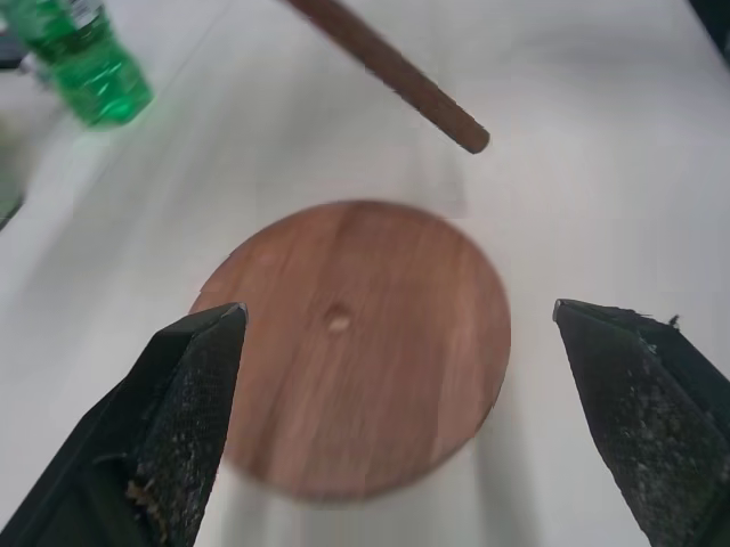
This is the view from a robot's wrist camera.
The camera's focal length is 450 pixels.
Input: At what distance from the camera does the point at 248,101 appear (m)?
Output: 0.327 m
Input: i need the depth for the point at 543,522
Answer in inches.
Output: 5.6 in
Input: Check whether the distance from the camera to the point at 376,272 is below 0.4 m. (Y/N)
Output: Y
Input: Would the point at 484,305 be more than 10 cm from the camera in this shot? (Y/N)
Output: Y
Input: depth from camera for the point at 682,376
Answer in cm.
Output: 6.5 cm
